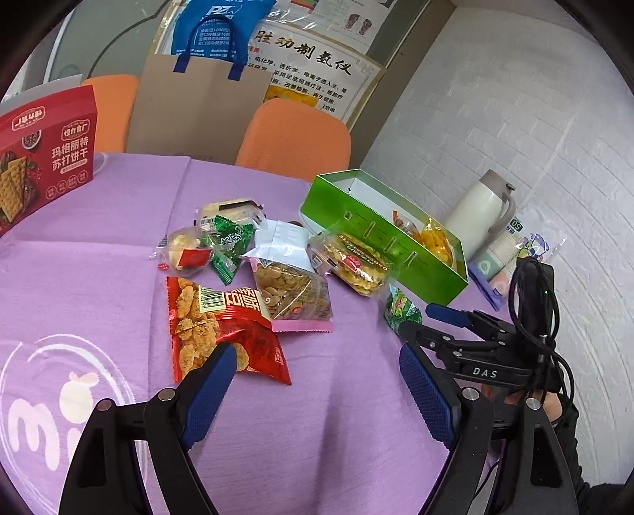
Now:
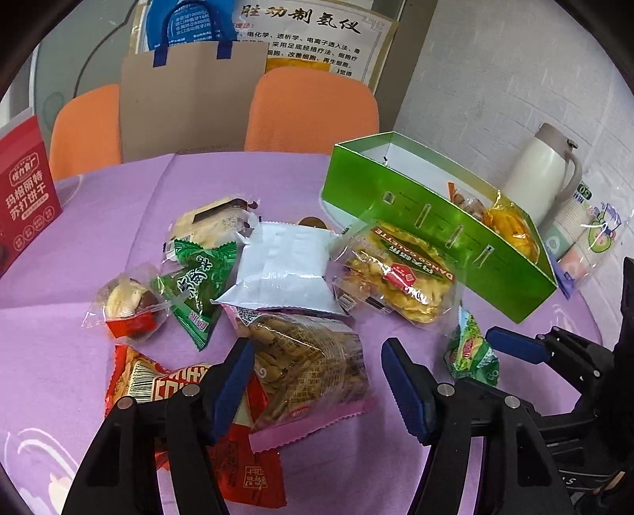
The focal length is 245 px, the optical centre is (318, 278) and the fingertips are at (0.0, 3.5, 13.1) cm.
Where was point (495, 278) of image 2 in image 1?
[420, 276]
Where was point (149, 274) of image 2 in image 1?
[200, 232]
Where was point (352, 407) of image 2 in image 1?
[321, 323]
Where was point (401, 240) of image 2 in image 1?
[355, 244]
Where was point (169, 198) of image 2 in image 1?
[190, 190]
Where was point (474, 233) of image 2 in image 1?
[405, 244]
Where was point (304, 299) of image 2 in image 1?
[296, 262]
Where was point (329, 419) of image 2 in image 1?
[309, 327]
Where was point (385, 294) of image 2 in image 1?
[341, 273]
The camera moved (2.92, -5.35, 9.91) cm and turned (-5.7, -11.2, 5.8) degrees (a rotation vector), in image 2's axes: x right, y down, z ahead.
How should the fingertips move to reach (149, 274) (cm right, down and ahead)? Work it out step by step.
In image 1: (200, 232)
Lens distortion: too large to triangulate
Depth by eye: about 12.3 cm
Right of the camera: about -10.3 cm
Down from the camera: about -0.2 cm
From the fingertips = (right, down, depth) - fingertips = (-10.3, -0.2, 12.3) - (0.0, 3.5, 13.1) = (-10.3, -3.7, -0.8) cm
Between the fingers? no
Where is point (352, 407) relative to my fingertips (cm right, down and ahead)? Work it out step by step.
In image 1: (321, 323)
Lens distortion: too large to triangulate
Depth by eye: about 12.1 cm
Right of the camera: about 1.9 cm
Down from the camera: about 7.1 cm
From the fingertips = (right, down, depth) - fingertips = (1.9, 7.1, 12.1) - (0.0, 3.5, 13.1) = (1.9, 3.6, -1.0) cm
Between the fingers? no
